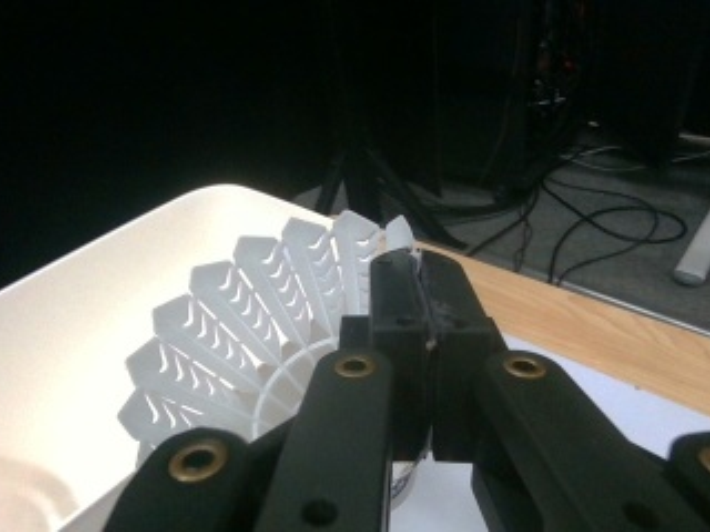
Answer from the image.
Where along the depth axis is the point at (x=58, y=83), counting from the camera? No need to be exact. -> 104 cm
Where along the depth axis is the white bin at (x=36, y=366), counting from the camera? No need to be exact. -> 32 cm
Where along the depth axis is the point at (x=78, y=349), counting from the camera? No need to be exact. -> 34 cm
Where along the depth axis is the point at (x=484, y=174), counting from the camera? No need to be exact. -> 151 cm
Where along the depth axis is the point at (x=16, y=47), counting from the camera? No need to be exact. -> 97 cm
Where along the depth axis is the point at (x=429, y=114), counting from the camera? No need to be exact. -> 144 cm
